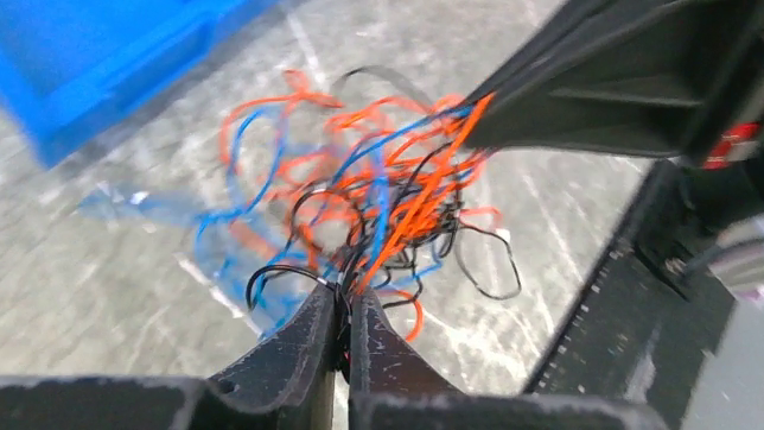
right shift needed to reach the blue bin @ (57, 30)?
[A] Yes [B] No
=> B
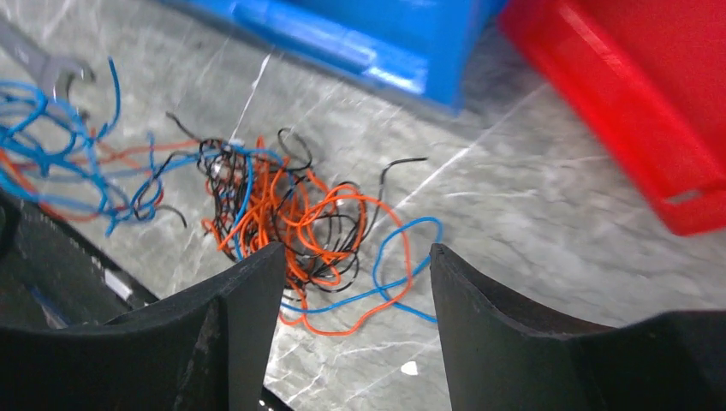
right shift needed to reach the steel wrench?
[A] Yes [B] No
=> B
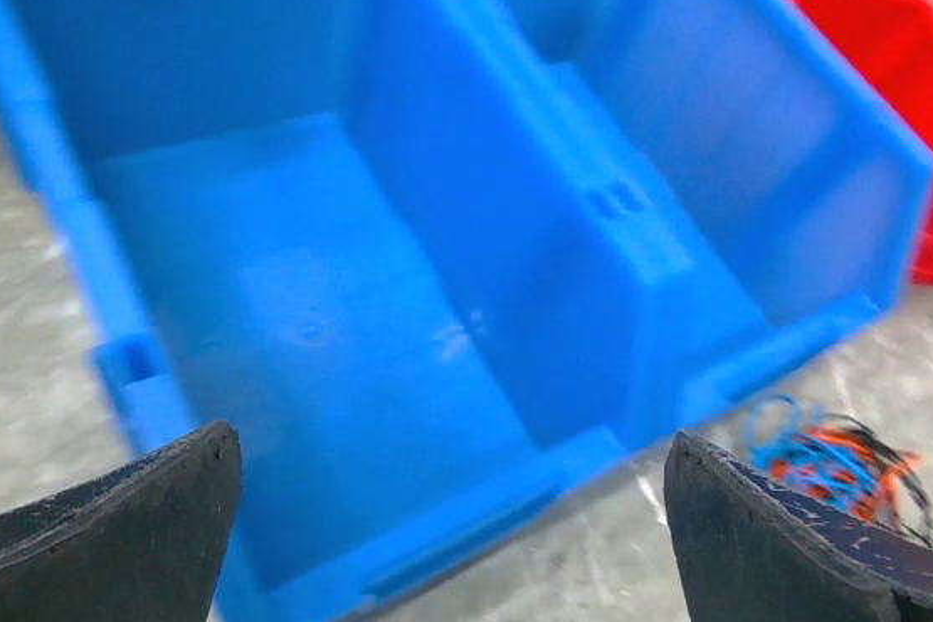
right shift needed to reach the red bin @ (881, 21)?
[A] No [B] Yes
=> B
